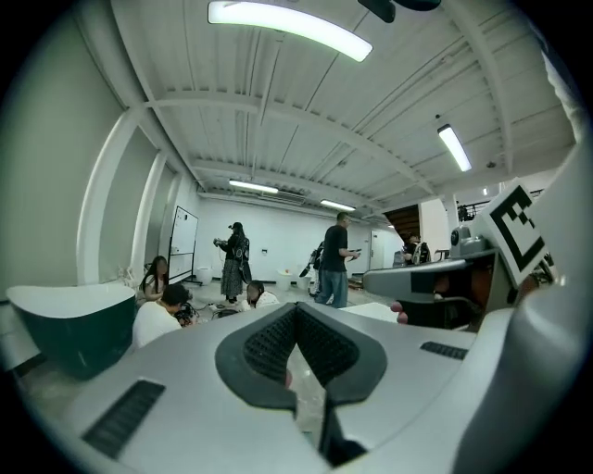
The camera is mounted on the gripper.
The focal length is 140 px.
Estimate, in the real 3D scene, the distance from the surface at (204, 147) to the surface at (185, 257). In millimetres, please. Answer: The surface at (204, 147) and the surface at (185, 257) are 2614mm apart.
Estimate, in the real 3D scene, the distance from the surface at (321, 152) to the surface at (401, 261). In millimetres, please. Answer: The surface at (321, 152) and the surface at (401, 261) are 4531mm apart.
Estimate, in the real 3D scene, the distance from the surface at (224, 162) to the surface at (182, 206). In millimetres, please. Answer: The surface at (224, 162) and the surface at (182, 206) are 1499mm apart.
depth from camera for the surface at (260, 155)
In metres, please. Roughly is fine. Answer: The surface at (260, 155) sits 2.52m from the camera.
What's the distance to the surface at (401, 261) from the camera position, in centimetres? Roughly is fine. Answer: The camera is separated from the surface at (401, 261) by 427cm.
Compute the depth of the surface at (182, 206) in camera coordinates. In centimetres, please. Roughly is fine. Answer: The distance from the camera to the surface at (182, 206) is 284cm.
